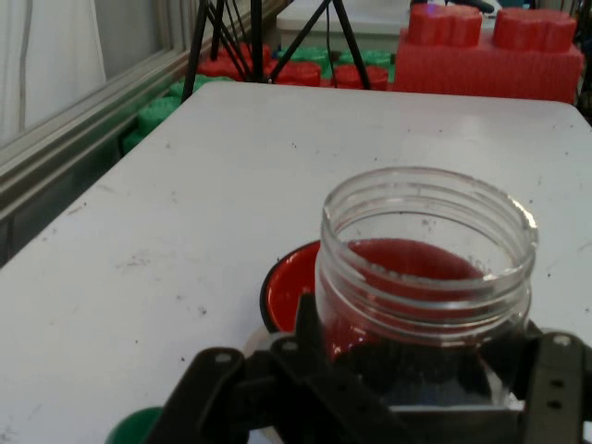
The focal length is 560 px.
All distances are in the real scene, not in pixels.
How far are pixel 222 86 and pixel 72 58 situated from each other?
0.25 m

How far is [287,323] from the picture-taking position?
0.37 meters

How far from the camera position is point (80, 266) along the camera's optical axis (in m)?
0.48

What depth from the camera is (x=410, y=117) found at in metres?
0.83

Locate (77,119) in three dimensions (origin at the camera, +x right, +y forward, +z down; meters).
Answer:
(-0.320, 0.826, -0.151)

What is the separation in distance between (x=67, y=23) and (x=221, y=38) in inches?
9.91

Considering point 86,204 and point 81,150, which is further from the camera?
point 81,150

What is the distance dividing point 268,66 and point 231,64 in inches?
3.71

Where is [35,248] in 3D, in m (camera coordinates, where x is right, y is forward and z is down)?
(-0.231, 0.503, 0.023)

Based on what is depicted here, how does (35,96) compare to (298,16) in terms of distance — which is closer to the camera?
(35,96)

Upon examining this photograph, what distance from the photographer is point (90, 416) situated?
0.34 m

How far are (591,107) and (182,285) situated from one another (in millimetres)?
2158

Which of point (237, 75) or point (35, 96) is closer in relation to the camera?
point (35, 96)

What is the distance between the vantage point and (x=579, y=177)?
657 mm

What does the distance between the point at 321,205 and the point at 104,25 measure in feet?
2.15

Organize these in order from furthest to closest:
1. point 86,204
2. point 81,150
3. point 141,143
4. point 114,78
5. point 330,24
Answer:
point 330,24
point 114,78
point 81,150
point 141,143
point 86,204

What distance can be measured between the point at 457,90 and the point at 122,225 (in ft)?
2.17

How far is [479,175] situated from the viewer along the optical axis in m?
0.66

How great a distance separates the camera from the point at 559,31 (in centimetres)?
91.6

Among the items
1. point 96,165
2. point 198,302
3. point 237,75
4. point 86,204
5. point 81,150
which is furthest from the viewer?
point 237,75

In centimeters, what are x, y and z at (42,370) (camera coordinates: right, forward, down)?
(-16.8, 37.5, 9.8)

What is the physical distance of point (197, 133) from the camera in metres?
0.76

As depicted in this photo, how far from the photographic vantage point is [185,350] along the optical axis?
0.40m
